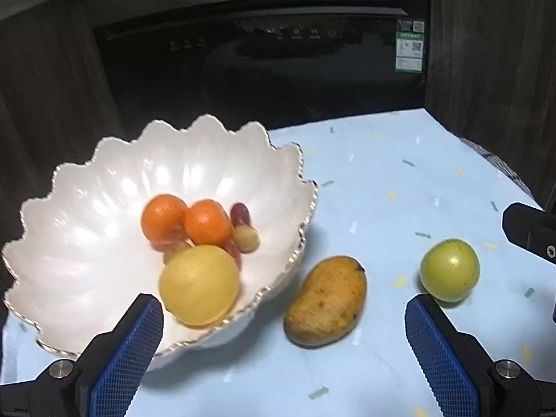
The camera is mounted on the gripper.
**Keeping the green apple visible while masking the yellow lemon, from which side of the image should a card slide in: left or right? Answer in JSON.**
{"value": "left"}

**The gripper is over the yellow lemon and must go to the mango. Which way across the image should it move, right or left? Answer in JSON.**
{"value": "right"}

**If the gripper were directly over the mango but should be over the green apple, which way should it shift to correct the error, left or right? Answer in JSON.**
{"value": "right"}

